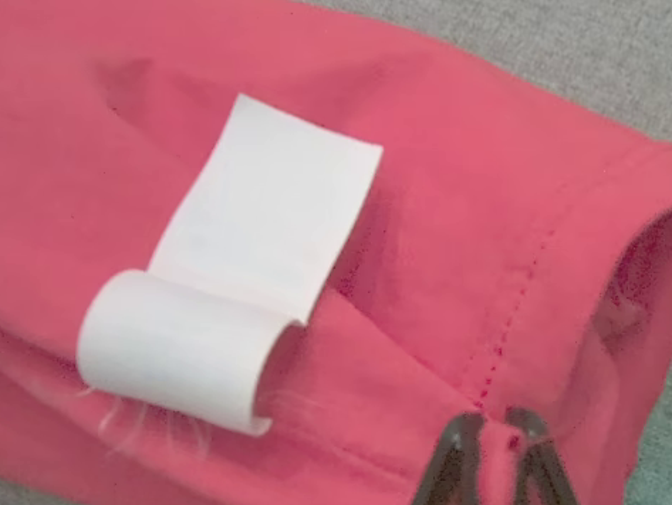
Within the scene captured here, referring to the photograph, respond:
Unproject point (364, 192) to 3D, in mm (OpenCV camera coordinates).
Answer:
(5, -10, 122)

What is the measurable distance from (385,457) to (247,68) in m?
0.085

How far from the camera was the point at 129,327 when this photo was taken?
107 mm

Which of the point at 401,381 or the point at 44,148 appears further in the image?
the point at 44,148

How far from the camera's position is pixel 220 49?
0.515ft

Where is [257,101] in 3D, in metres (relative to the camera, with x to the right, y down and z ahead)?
(-0.013, -0.026, 0.133)

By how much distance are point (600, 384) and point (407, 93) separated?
67 mm

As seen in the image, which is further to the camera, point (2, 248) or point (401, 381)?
point (2, 248)

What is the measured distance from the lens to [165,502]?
13.1 centimetres

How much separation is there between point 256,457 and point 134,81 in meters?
0.078

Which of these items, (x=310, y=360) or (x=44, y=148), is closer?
(x=310, y=360)

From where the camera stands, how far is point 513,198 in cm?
12.0

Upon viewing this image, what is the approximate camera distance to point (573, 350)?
4.01 inches

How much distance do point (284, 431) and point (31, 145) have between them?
6.9cm

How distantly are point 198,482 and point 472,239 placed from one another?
5.9cm

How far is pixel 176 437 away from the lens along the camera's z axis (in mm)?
114

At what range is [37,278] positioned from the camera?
12.5 centimetres

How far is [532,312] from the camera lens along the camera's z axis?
0.106 m

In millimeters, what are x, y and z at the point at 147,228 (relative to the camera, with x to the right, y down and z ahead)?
(-30, -3, 126)

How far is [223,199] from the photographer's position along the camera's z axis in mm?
123

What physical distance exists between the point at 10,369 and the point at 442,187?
0.081m
